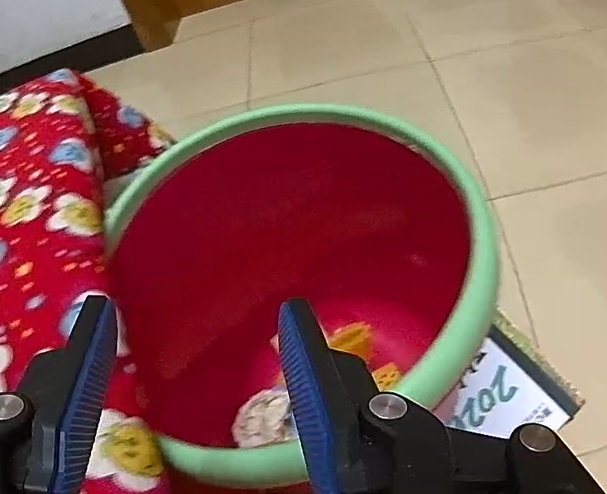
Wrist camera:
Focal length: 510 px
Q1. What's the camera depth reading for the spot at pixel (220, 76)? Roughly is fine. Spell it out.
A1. one hundred forty-two centimetres

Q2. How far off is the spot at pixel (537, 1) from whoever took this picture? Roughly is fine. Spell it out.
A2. one hundred twenty-nine centimetres

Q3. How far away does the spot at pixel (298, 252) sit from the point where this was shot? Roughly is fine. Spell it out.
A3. forty-two centimetres

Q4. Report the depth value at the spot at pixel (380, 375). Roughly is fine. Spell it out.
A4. forty-five centimetres

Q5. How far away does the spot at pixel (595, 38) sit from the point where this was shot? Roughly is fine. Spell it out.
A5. one hundred thirteen centimetres

